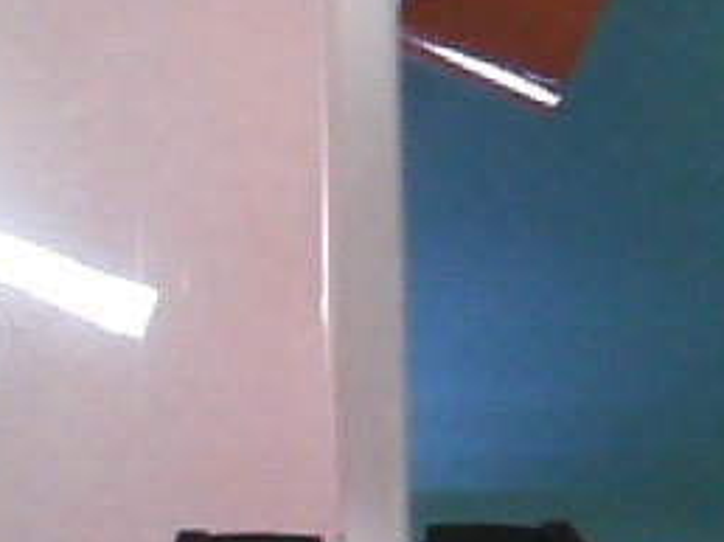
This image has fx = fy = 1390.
Question: How far apart, point to point, are the surface at (x=141, y=203) and the surface at (x=307, y=96)?
1. 29 mm
2. 15 mm
Answer: 1.

Question: How far apart, point to point, are the surface at (x=276, y=327) and the surface at (x=113, y=35)?
1. 45 mm
2. 88 mm
Answer: 1.

Question: How far apart, point to point, are the surface at (x=43, y=26) and the surface at (x=175, y=425)?
1. 28 mm
2. 15 mm
3. 56 mm
4. 109 mm
Answer: 3.

Question: Distance to the surface at (x=113, y=35) exceeds distance to the surface at (x=354, y=523) by how much?
1. 22 mm
2. 34 mm
3. 80 mm
4. 52 mm
Answer: 3.

